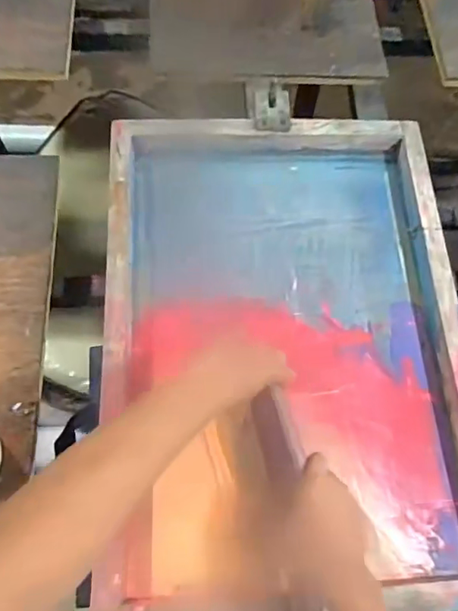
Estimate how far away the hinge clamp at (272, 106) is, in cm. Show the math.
Opposite edges: (272, 81), (272, 131)
Actual size ≈ 7.3 cm
Size in the image = 131 − 81 = 50 px
Focal length ≈ 500 px
Depth = focal length × actual size / size in the image = 500 × 7.3 / 50 = 73.0 cm
